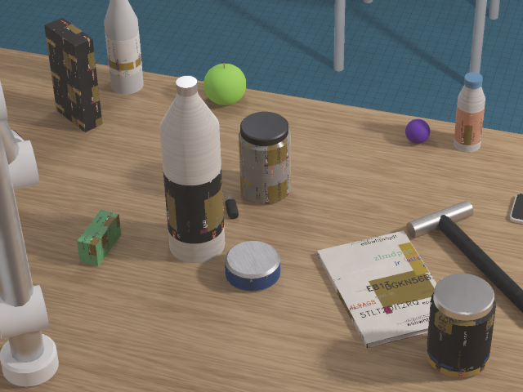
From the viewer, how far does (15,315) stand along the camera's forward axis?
5.943 ft

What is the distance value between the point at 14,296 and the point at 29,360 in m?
0.115

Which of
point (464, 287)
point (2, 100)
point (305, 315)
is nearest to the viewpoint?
point (2, 100)

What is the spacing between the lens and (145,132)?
7.700 feet

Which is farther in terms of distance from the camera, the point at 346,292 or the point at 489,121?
the point at 489,121

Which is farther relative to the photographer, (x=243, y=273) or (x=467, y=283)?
(x=243, y=273)

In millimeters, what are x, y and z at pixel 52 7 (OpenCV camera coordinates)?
(-633, -571, 4049)

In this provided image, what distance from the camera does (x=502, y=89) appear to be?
12.035 ft

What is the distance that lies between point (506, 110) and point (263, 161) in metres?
1.616

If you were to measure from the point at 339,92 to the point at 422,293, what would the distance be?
1.724 metres

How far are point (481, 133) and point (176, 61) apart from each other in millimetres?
1670

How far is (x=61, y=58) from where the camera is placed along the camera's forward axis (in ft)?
7.524

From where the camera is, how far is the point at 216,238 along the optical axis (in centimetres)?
206.5

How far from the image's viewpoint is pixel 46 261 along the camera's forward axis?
2.088 meters

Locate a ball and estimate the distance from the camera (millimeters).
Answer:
(417, 131), 2277 millimeters

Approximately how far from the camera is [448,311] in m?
1.809

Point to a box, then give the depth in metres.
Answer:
[99,238], 2.062 metres

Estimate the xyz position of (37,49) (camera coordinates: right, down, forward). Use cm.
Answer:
(-65.0, -42.5, 387.1)

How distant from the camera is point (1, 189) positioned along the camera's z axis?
5.750 ft
